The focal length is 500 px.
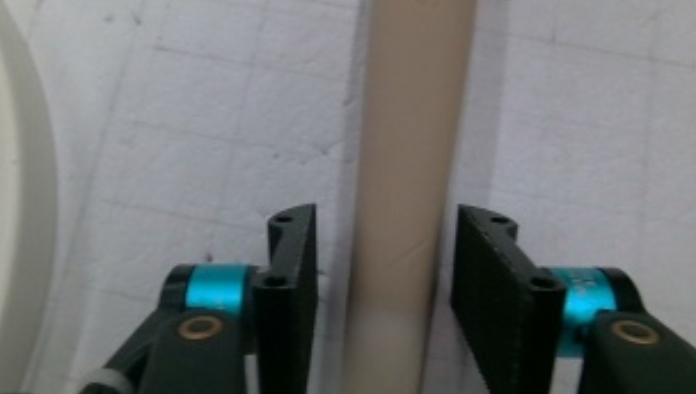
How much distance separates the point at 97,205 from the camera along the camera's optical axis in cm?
11.3

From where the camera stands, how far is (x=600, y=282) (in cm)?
7.3

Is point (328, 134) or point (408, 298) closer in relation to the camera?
point (408, 298)

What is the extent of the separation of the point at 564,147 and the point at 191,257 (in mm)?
90

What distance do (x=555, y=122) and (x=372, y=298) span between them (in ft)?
0.215

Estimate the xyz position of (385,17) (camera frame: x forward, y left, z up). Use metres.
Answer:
(0.096, -0.007, 0.034)

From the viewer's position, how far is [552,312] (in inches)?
2.64

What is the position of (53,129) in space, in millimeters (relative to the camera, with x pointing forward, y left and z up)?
(117, 70, 16)

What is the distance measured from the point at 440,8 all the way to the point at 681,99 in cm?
6.9

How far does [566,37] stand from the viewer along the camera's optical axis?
0.408ft

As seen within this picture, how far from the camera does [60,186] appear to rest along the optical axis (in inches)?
4.49

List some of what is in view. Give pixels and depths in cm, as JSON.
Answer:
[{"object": "gridded white worktop", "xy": [658, 120], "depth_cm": 12.0}, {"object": "smooth tan wooden handle", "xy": [408, 177], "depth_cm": 8.9}]

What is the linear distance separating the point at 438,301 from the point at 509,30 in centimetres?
7.0

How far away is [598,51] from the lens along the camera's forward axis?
0.124m

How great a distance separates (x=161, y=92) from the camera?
11.9 centimetres

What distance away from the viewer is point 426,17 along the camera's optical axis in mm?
94
